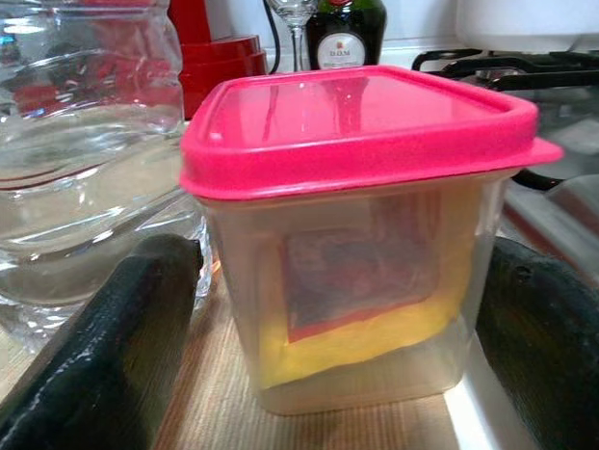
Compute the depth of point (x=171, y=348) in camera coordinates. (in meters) approximately 0.08 m
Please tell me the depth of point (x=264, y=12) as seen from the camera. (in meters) approximately 0.47 m
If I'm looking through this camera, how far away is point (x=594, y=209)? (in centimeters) approximately 14 cm
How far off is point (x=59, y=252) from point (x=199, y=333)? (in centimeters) approximately 4 cm
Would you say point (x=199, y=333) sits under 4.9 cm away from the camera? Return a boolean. false
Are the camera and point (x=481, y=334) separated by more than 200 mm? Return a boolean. false
